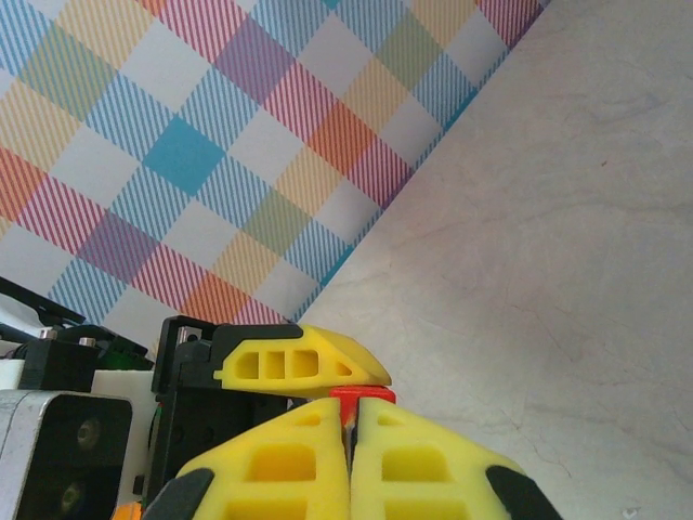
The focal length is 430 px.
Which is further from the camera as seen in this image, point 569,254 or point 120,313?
point 120,313

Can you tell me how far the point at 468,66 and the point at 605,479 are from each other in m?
0.651

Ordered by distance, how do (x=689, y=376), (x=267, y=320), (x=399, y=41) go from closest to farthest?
(x=689, y=376)
(x=399, y=41)
(x=267, y=320)

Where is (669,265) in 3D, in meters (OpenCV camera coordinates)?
(0.242, 0.003, 0.310)

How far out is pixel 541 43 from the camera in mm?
619

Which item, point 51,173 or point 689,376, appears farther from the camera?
point 51,173

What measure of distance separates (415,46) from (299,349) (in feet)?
2.150

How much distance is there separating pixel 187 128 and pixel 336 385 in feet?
1.876

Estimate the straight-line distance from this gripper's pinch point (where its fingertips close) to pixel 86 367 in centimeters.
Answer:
9.8

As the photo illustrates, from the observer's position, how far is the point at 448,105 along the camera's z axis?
2.393 feet

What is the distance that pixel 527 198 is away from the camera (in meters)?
0.463

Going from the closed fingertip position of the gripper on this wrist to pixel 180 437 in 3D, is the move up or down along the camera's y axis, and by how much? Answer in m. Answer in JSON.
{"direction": "down", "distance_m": 0.036}

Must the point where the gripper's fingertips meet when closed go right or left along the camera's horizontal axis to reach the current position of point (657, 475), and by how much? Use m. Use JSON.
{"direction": "right", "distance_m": 0.186}

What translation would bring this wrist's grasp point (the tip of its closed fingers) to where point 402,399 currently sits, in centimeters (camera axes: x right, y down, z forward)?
(6.2, 10.8, 34.8)

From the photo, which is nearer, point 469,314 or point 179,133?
point 469,314

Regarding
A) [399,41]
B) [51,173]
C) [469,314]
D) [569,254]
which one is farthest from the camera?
[399,41]

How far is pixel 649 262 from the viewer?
1.059ft

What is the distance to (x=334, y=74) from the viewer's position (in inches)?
25.93

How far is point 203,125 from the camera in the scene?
628 mm

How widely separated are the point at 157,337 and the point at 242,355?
0.614 metres

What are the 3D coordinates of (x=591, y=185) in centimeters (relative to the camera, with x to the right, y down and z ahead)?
(24.0, -7.3, 40.5)

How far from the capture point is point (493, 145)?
568 millimetres

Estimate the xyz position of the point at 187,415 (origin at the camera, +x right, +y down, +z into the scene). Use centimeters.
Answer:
(-6.3, 6.4, 17.5)

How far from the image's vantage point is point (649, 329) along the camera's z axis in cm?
29.7

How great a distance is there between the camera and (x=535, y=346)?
0.357 metres

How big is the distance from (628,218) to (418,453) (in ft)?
1.227

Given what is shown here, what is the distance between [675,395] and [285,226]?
56.1 cm
